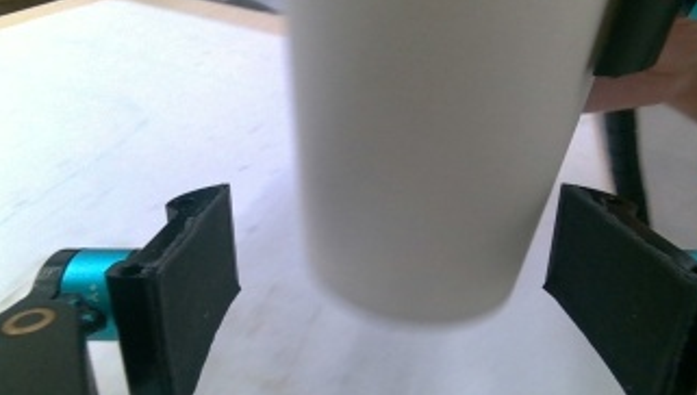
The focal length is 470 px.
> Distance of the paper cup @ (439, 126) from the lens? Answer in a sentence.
The depth of the paper cup @ (439, 126) is 9.1 cm.
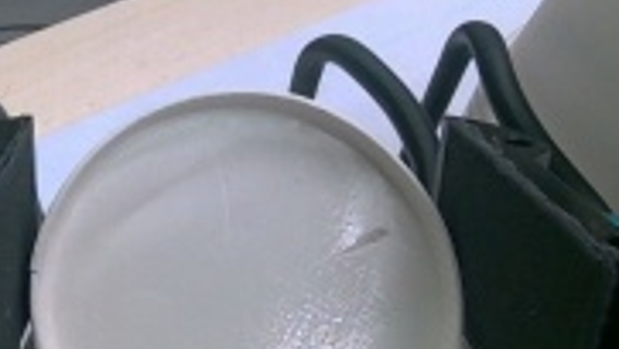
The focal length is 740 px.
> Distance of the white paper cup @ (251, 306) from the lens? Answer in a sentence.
The depth of the white paper cup @ (251, 306) is 9.3 cm.
